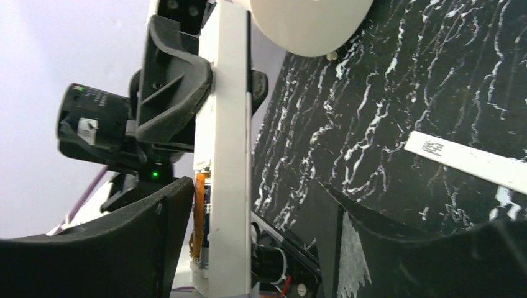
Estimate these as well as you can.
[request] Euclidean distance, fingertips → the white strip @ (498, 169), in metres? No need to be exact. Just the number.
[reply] 0.29
